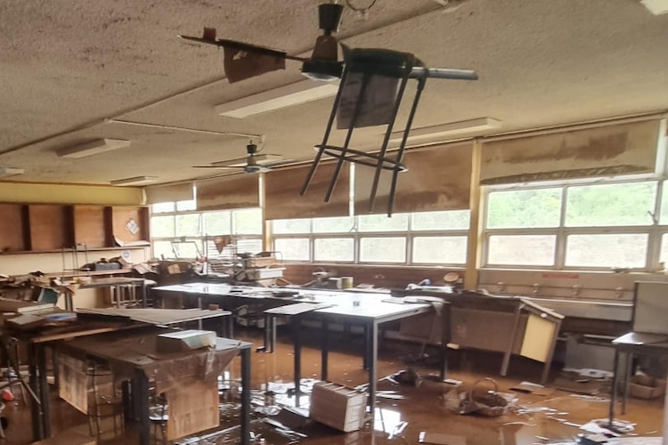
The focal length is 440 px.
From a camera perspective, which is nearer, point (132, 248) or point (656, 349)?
point (656, 349)

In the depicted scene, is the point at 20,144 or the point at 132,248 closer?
the point at 20,144

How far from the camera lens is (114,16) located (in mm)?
2142

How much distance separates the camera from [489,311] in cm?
470

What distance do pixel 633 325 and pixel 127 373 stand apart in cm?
377

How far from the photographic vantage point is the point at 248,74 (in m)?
1.94

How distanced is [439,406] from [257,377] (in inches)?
77.6

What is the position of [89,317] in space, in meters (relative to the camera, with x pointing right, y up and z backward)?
(-1.89, -0.73, -3.43)

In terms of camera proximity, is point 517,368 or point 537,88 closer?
point 537,88

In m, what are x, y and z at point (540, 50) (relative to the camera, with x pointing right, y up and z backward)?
(1.25, 1.04, -2.67)

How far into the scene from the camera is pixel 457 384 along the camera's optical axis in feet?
14.9

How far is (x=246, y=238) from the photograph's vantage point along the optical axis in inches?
336

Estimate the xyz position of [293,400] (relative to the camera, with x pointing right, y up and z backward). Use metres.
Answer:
(-0.38, -1.67, -4.16)

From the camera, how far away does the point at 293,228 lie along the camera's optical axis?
7914 mm

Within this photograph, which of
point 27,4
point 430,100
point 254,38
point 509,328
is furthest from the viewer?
point 509,328

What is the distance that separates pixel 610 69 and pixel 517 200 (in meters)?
2.53

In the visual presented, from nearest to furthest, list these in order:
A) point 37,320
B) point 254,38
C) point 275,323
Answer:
point 254,38
point 37,320
point 275,323

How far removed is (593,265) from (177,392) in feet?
14.8

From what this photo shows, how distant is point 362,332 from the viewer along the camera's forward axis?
639 cm

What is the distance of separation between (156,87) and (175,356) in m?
1.94

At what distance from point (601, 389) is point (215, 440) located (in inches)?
144

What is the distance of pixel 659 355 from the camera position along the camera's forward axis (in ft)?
10.4

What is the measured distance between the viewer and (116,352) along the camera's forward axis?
2.70 m
